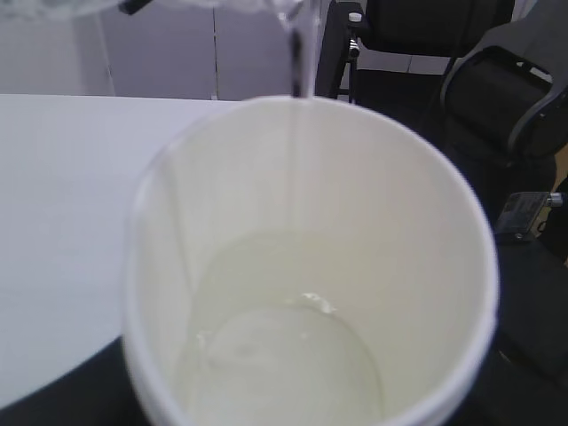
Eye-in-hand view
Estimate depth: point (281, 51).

176.5 cm.

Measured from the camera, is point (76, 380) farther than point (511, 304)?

No.

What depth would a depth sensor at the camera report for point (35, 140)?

55.5 cm.

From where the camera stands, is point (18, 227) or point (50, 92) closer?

Point (18, 227).

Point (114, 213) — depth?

45.8 cm.

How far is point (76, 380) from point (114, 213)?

41.1 cm.

